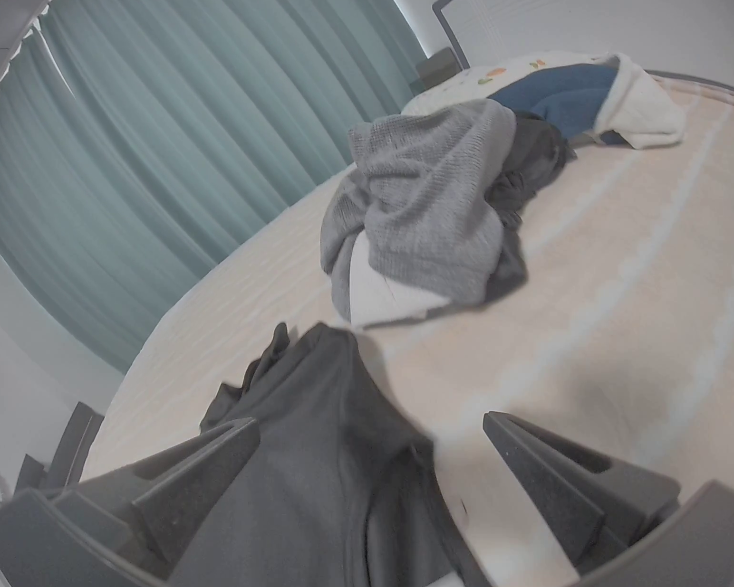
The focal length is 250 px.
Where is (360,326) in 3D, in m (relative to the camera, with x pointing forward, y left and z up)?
(0.228, 0.006, -0.031)

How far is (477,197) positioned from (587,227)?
4.41 inches

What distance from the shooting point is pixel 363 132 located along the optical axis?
0.712 feet

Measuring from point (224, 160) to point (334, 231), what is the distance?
1.24 m

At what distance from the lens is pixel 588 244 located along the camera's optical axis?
151 mm

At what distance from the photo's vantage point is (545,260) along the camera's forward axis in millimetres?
167

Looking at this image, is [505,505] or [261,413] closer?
[505,505]

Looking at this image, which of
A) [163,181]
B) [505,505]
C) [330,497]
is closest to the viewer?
[505,505]

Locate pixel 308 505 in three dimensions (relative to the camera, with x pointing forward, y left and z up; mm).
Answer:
(121, 36, -131)

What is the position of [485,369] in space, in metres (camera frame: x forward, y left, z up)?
(0.141, -0.074, -0.047)

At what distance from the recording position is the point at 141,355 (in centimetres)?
84.5

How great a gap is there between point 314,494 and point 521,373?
14.6 centimetres

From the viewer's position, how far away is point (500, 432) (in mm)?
77

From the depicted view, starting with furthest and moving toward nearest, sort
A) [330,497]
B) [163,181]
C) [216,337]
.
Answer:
[163,181], [216,337], [330,497]

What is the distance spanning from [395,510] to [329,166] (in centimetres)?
140.4

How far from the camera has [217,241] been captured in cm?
127.9

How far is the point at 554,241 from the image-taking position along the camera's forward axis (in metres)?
0.17

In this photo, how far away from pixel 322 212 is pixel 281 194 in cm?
79.3

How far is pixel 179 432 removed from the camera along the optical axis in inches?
10.49

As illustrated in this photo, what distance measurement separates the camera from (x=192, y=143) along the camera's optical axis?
0.98 m

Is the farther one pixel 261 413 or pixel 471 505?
pixel 261 413

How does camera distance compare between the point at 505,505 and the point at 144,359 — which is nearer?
the point at 505,505

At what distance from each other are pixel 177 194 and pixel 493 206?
1530mm
